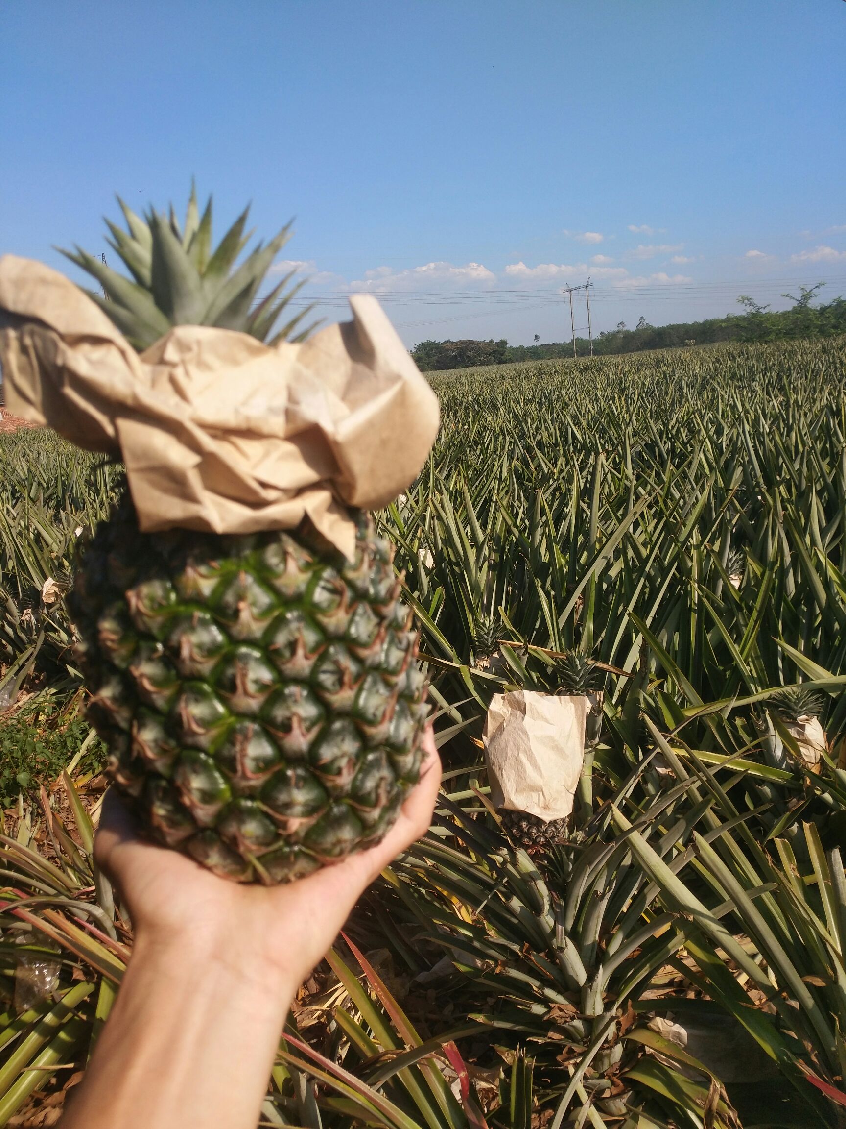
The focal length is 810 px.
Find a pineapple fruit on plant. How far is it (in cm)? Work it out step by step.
Location: (803, 722)
Edges: (788, 686), (819, 770)
Size in pixels = √((819 - 788)² + (770 - 686)²) = 90 px
Physical size ≈ 16.6 cm
Distance = focal length · physical size / size in pixels = 810 · 16.6 / 90 = 149.4 cm
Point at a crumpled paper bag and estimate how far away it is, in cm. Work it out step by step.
Location: (535, 751)
Edges: (533, 690), (538, 818)
Size in pixels = √((538 - 533)² + (818 - 690)²) = 128 px
Physical size ≈ 19.6 cm
Distance = focal length · physical size / size in pixels = 810 · 19.6 / 128 = 124.0 cm
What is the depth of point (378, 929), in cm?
175.9
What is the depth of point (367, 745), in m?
0.999
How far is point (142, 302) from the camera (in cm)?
92.1
